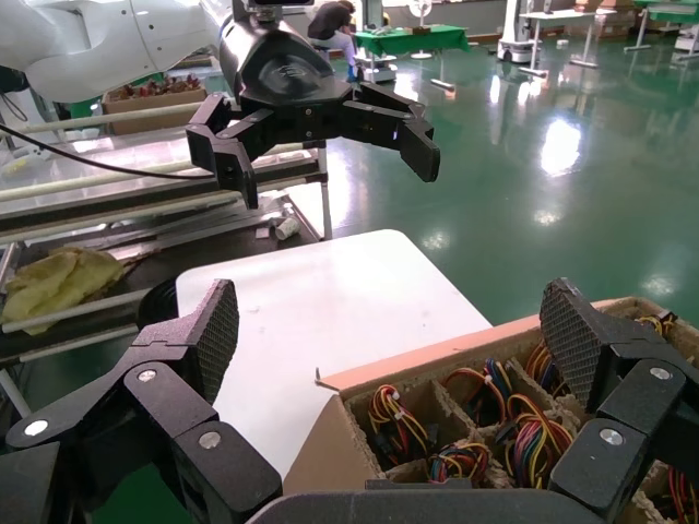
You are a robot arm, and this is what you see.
> Which is at a greater distance from the camera, the point at (48,266) or the point at (89,205)?
point at (48,266)
> depth of the point at (380,132)
I need it in m.
0.31
> What's the depth of the point at (4,182) in this frame? I need it in m.
1.29
> Could you check which is nearer to the camera, the point at (3,197) or the point at (48,378)?
point at (3,197)
> Guess how far the point at (493,24) is from the lens. I need it in m.
5.84
